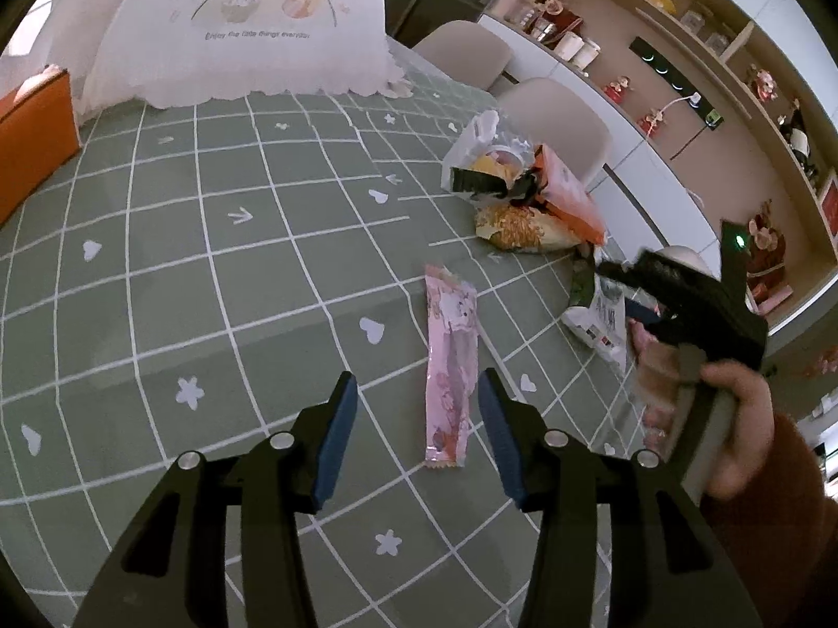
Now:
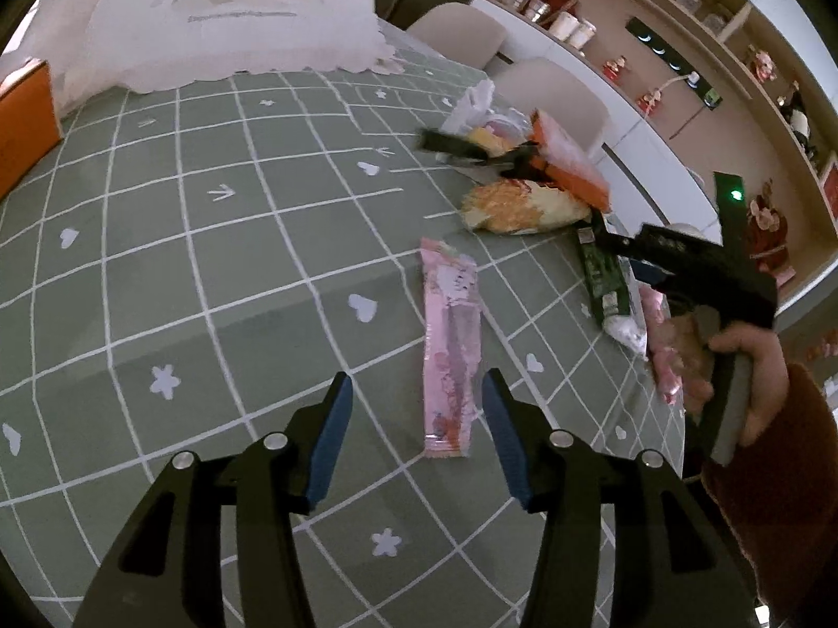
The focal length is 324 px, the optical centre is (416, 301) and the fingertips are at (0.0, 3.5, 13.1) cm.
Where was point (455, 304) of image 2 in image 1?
[456, 329]
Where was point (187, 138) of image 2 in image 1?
[204, 157]
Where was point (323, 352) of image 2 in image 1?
[336, 369]
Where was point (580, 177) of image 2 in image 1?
[577, 216]
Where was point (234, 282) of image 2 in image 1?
[253, 301]
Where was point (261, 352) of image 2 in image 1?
[279, 369]
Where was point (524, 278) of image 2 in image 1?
[522, 302]
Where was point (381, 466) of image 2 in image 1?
[385, 473]
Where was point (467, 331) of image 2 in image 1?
[466, 354]
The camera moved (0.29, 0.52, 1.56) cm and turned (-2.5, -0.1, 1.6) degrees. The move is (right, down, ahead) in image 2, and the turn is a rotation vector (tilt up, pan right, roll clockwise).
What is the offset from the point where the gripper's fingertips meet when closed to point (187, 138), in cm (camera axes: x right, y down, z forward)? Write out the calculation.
Match in image 1: (204, 157)
Lens distortion: too large to triangulate
Depth by eye ≈ 15.0 cm
Right of the camera ≈ -14.8 cm
Down from the camera ≈ -10.5 cm
From the fingertips = (right, down, depth) - fingertips = (-14.8, -10.5, 15.0) - (0.0, 3.5, 13.1) = (-14.8, -14.0, 1.9) cm
Would the fingertips close on that exact spot? no
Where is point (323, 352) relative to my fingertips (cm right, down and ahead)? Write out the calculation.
Match in image 1: (336, 369)
Lens distortion: small
With the camera's turn undone = (336, 369) rotated by (2.5, 0.1, -1.6) degrees = (339, 357)
Shift in x = 339 - 323 = 16 px
Pixels from centre = 339 - 416 = -77 px
Depth = (focal length * move right - pixels from centre * move ahead) / shift = (324 * 0.29 - (-77) * 1.56) / 16 = (93.96 - (-120.12)) / 16 = 214.08 / 16 = 13.4 cm
Right of the camera ≈ -4.0 cm
Down from the camera ≈ 2.2 cm
From the fingertips = (right, down, depth) - fingertips = (-4.0, 2.2, 13.4) - (0.0, 3.5, 13.1) = (-4.0, -1.3, 0.3) cm
Would the fingertips close on that exact spot? maybe
